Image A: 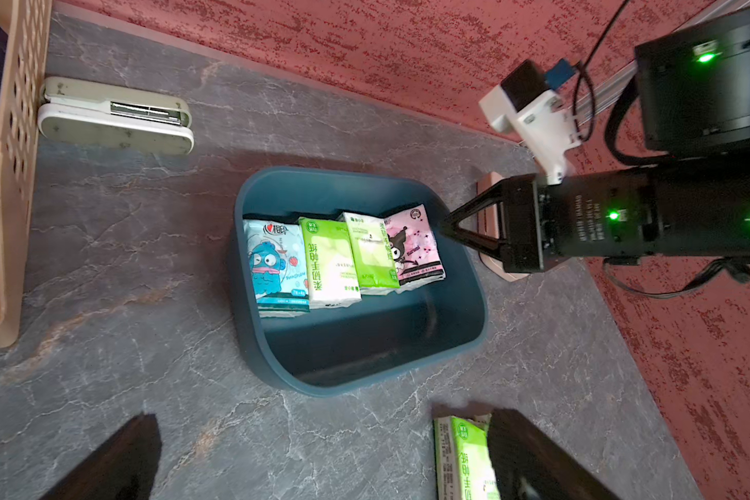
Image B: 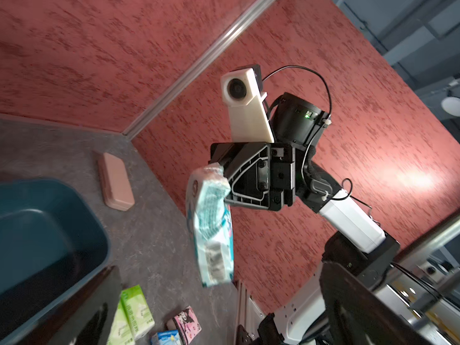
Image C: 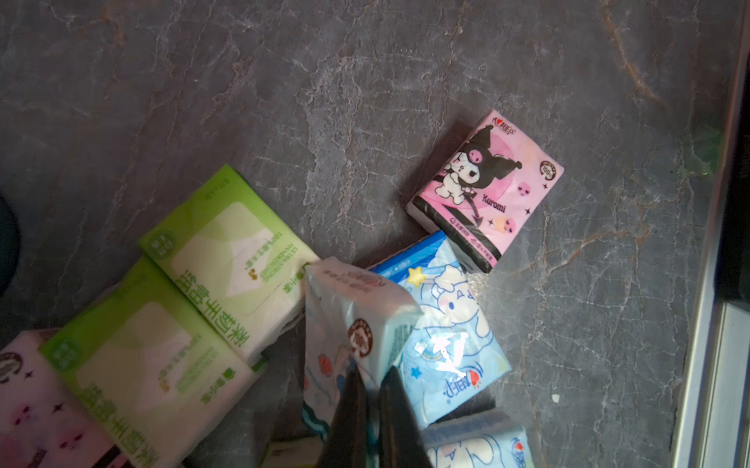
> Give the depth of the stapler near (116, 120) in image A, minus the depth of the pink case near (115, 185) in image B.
-277 mm
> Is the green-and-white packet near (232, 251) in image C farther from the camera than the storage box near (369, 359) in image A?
no
